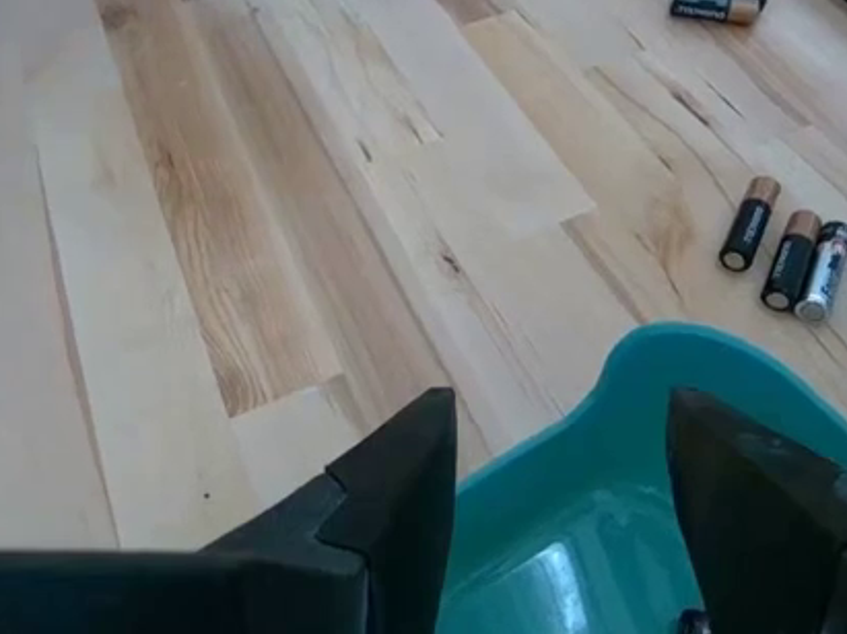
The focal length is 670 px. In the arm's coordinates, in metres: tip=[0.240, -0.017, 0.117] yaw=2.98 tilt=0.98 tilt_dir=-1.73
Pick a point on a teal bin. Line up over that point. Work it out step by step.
Teal bin: at (569, 587)
Spot straight below the gripper: (528, 589)
Error right in the image ≈ 0.013 m
Error up in the image ≈ 0.001 m
Image right, in the arm's axes = (cos(yaw), sin(yaw)) = (cos(2.98), sin(2.98)) = (-0.987, 0.161)
Image up, in the arm's axes = (-sin(yaw), cos(yaw)) = (-0.161, -0.987)
Move = error right · image right + error up · image up = 0.013 · (-0.987, 0.161) + 0.001 · (-0.161, -0.987) = (-0.013, 0.001) m
Target = tip + move = (0.240, -0.017) + (-0.013, 0.001) = (0.227, -0.016) m
Length of the move = √((-0.013)² + 0.001²) = 0.013 m
Lined up to begin with (within 0.02 m)? 0.013 < 0.02, so yes
